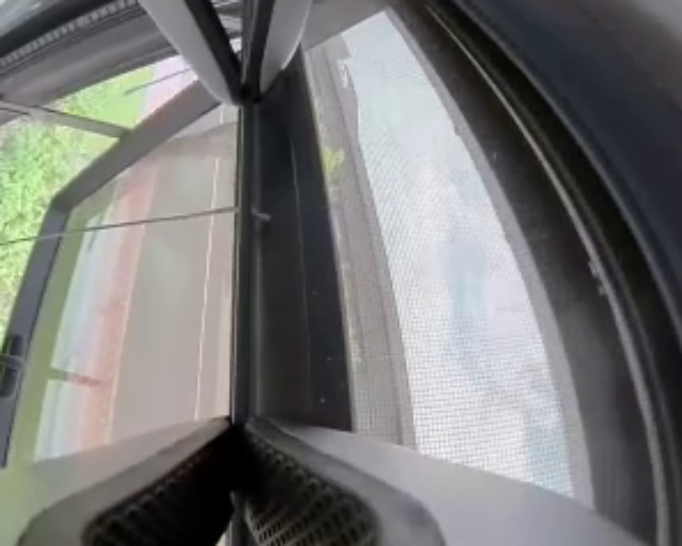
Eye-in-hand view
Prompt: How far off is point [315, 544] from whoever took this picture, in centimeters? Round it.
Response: 8 centimeters

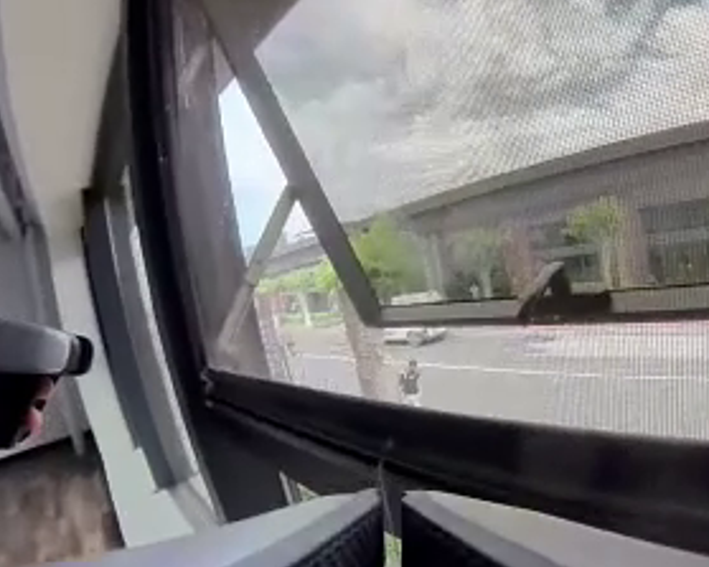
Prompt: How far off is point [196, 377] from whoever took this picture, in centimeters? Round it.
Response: 57 centimeters

